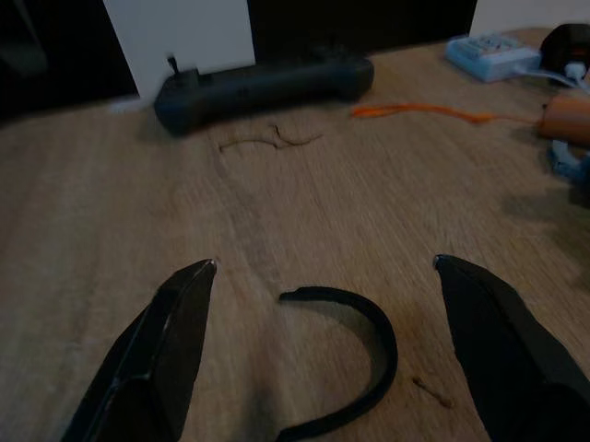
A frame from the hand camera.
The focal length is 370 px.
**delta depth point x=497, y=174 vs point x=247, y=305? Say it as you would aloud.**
Eighty-one millimetres.

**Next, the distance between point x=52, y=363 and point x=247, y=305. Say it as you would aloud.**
Ninety-six millimetres.

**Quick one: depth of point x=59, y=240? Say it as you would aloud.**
Two hundred forty-nine millimetres.

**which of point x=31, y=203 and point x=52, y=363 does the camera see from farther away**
Point x=31, y=203.

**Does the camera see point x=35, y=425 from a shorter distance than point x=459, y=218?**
Yes.

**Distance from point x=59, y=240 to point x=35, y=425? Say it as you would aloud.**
One hundred twenty-five millimetres.

